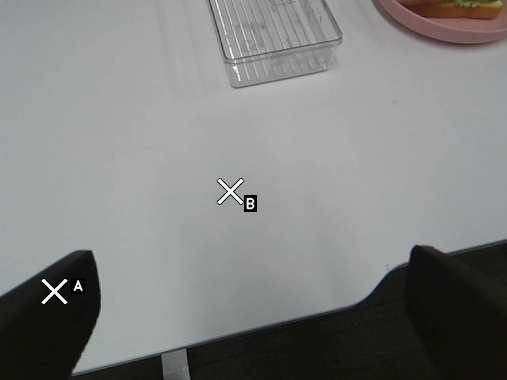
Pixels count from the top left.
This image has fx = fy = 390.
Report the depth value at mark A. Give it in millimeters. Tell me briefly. About 95 millimeters from the camera.
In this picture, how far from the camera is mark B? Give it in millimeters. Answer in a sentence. It's 388 millimeters away.
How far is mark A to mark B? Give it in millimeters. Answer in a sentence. I'd say 294 millimeters.
